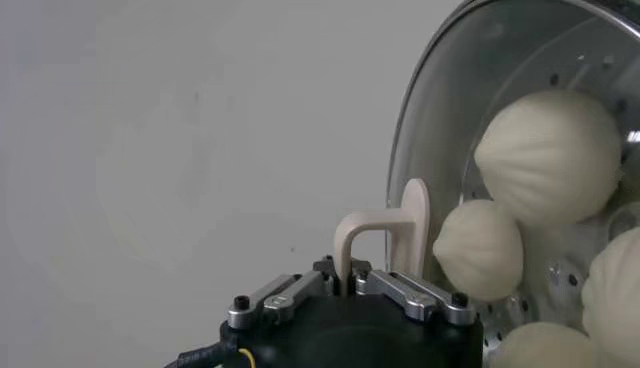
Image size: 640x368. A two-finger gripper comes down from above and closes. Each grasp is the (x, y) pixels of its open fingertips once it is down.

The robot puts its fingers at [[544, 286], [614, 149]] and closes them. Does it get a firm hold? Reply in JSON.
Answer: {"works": false, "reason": "slips"}

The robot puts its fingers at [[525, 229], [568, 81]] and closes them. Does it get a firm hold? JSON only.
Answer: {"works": true}

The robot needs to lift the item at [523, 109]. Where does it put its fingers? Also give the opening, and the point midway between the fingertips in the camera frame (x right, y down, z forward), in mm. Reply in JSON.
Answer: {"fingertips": [[544, 81], [548, 236]], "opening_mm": 89, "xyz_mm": [130, -18, 188]}

